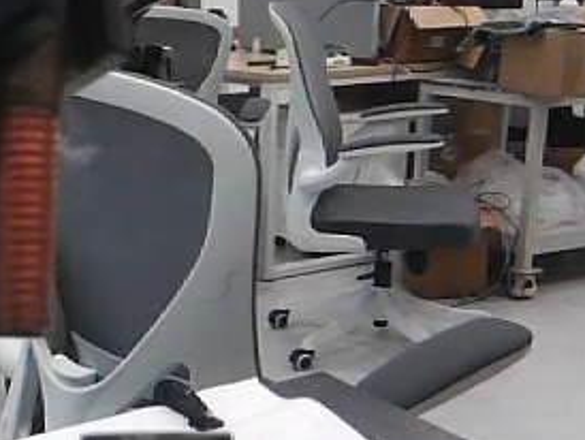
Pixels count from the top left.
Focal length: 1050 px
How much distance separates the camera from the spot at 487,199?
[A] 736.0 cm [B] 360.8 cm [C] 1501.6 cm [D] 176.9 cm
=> B
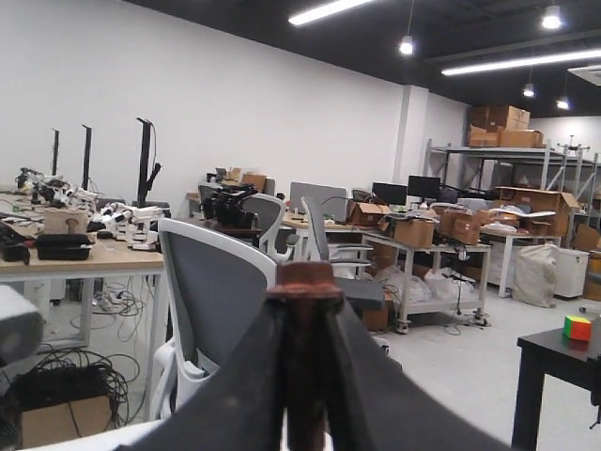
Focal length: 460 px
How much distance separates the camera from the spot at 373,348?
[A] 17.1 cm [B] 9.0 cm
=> B
